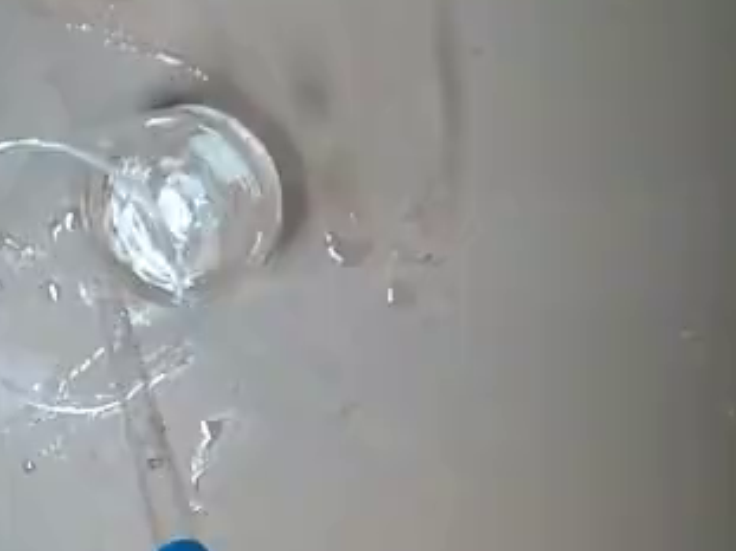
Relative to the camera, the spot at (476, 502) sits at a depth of 41.5 cm.
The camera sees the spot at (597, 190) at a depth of 36.7 cm.
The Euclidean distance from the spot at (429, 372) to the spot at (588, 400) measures 6.8 cm.
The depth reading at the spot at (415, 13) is 36.2 cm.
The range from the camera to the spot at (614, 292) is 37.7 cm.
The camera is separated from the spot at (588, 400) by 39.1 cm.
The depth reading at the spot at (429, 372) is 40.2 cm.
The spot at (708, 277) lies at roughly 36.8 cm from the camera.
